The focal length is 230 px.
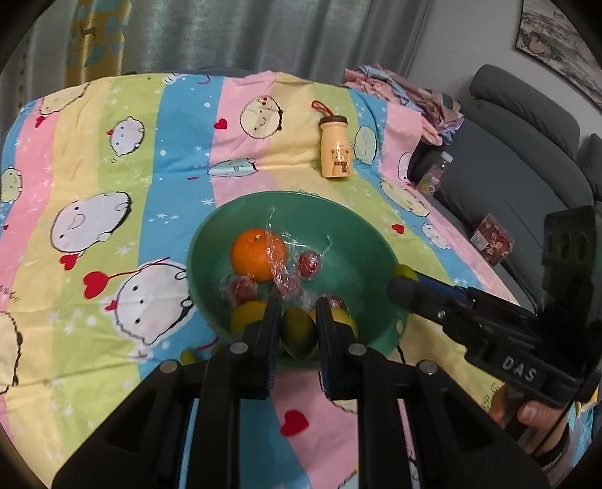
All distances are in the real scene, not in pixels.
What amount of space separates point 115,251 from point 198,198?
16.3 cm

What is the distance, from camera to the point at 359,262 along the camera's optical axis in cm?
28.0

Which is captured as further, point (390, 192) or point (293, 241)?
point (390, 192)

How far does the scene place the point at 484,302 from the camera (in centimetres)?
13.0

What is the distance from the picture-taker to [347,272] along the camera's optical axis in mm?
291

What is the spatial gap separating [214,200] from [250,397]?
33.6 cm

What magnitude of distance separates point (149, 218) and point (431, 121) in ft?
2.491

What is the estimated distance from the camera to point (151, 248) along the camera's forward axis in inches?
10.13

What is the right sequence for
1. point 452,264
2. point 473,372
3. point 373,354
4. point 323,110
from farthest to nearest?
point 323,110 > point 452,264 > point 473,372 > point 373,354

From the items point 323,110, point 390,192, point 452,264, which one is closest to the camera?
point 452,264

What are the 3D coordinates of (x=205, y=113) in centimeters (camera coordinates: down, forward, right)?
(-25.3, 36.9, -18.3)

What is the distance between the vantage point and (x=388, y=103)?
21.66 inches

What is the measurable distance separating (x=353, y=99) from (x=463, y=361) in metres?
0.624

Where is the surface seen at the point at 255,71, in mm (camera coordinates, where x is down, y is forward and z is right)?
(-684, 718, -180)

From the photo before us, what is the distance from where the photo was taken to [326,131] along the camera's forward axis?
458 millimetres

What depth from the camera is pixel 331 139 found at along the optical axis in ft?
1.494

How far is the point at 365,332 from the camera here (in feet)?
0.704

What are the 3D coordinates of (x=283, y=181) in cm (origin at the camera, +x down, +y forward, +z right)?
(-12.3, 44.1, -3.4)

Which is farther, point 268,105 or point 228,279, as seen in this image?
point 268,105

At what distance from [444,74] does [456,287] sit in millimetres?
1347

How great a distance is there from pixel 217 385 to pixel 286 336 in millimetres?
51

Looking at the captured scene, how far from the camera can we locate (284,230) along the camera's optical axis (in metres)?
0.296

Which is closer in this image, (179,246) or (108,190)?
(179,246)
